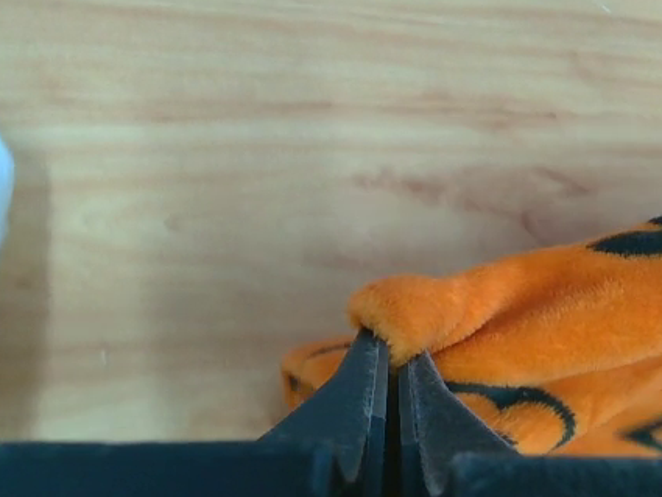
Question: Pick the farther one: the spot at (x=592, y=14) or the spot at (x=421, y=212).
Answer: That would be the spot at (x=592, y=14).

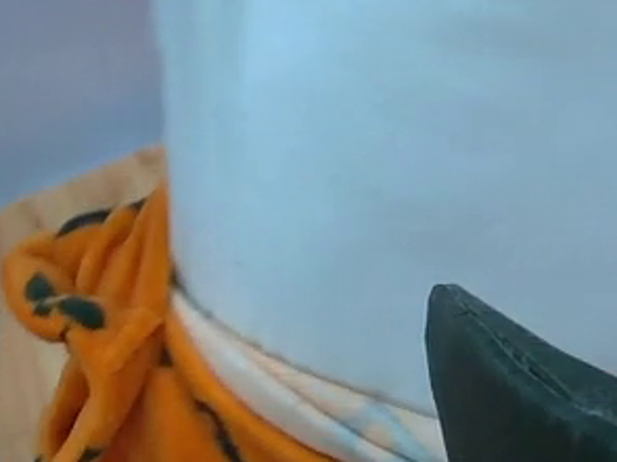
Question: Pick the farther one: the spot at (x=70, y=67) or the spot at (x=480, y=90).
Answer: That would be the spot at (x=70, y=67).

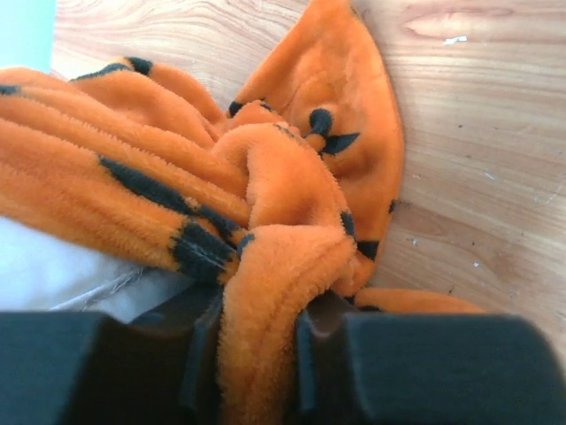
Question: Pick the farther one: the spot at (x=169, y=220) or the spot at (x=539, y=176).
Answer: That would be the spot at (x=539, y=176).

